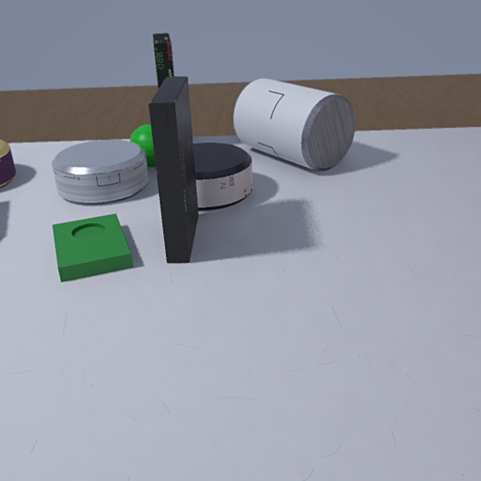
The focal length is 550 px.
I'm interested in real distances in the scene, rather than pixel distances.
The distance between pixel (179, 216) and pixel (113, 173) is 13 cm.
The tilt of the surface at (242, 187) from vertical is 0°.
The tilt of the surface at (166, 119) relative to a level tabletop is 90°.
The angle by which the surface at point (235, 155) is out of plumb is 90°.
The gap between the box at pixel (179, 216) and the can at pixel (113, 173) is 6 cm.
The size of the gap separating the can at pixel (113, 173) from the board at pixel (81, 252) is 5 cm.
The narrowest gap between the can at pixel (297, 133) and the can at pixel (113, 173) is 11 cm.
